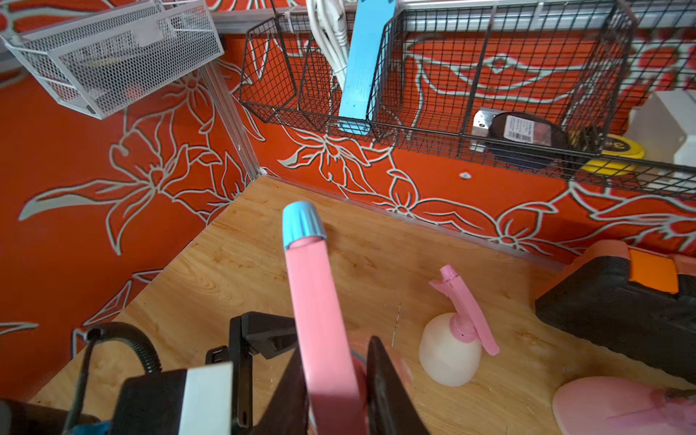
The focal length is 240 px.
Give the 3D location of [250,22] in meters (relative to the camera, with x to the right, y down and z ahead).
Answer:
(-0.170, -0.335, 0.461)

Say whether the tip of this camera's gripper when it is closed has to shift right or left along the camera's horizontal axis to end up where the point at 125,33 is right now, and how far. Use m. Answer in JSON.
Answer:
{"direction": "left", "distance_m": 0.314}

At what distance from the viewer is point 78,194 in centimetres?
47.1

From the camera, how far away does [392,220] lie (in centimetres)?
60.5

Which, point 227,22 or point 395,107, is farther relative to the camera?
point 227,22

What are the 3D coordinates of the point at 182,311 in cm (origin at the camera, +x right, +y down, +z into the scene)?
(-33.7, 19.8, 51.8)

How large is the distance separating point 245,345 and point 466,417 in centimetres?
34.8

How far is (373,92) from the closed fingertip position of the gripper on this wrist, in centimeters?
30.4

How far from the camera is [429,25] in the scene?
324mm

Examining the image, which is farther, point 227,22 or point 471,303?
point 227,22

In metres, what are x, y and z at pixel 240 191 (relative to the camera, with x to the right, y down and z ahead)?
(-0.336, -0.065, 0.816)

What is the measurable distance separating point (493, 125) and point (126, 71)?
20.87 inches

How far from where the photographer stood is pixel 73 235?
48.0 centimetres

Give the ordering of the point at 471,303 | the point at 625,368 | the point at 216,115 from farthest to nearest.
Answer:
the point at 216,115 > the point at 625,368 > the point at 471,303

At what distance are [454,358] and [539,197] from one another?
1.043ft

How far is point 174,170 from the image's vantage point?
0.616 meters

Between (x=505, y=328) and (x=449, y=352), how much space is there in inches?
7.02

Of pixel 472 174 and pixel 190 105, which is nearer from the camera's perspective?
pixel 472 174

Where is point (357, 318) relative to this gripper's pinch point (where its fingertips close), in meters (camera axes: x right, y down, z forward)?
(0.033, 0.138, 0.368)

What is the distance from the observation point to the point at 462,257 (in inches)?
20.26

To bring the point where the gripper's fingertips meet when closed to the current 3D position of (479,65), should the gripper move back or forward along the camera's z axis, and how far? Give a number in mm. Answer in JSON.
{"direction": "forward", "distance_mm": 150}

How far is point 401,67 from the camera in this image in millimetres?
406

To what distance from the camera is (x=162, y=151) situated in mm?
582

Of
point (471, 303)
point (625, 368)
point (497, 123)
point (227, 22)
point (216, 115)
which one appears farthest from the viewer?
point (216, 115)

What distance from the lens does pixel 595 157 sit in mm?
238

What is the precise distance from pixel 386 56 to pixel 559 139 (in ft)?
0.733

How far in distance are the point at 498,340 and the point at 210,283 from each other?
1.908 feet
